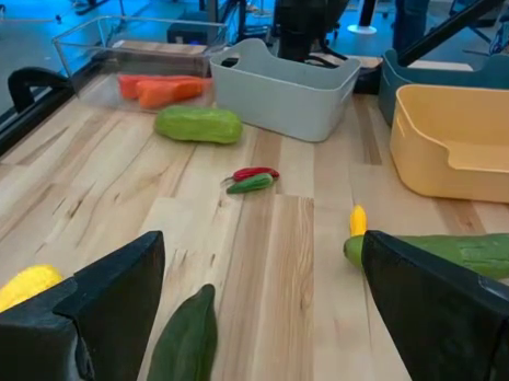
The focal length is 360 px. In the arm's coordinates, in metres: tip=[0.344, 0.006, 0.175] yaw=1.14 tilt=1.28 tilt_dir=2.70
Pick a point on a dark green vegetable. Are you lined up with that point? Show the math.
Dark green vegetable: pixel (185, 348)
Going straight down, the gripper lands: below the picture
Gap right in the picture ≈ -0.037 m
Gap up in the picture ≈ 0.052 m
Picture right, in the arm's axes = (cos(yaw), sin(yaw)) = (cos(1.14), sin(1.14)) = (0.418, 0.909)
Picture up, in the arm's axes = (-sin(yaw), cos(yaw)) = (-0.909, 0.418)
Move = gap right × picture right + gap up × picture up = -0.037 × (0.418, 0.909) + 0.052 × (-0.909, 0.418) = (-0.063, -0.012) m
New position = tip + move = (0.344, 0.006) + (-0.063, -0.012) = (0.281, -0.006) m
Distance to move = √((-0.063)² + (-0.012)²) = 0.064 m
Lined up (within 0.02 m)? 0.064 ≥ 0.02, so no
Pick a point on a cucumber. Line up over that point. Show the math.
Cucumber: pixel (187, 123)
Going straight down, the gripper lands: below the picture
Gap right in the picture ≈ -0.065 m
Gap up in the picture ≈ 0.350 m
Picture right, in the arm's axes = (cos(yaw), sin(yaw)) = (cos(1.14), sin(1.14)) = (0.418, 0.909)
Picture up, in the arm's axes = (-sin(yaw), cos(yaw)) = (-0.909, 0.418)
Move = gap right × picture right + gap up × picture up = -0.065 × (0.418, 0.909) + 0.350 × (-0.909, 0.418) = (-0.345, 0.087) m
New position = tip + move = (0.344, 0.006) + (-0.345, 0.087) = (-0.001, 0.093) m
Distance to move = √((-0.345)² + 0.087²) = 0.356 m
Lined up to begin with (within 0.02 m)? 0.356 ≥ 0.02, so no
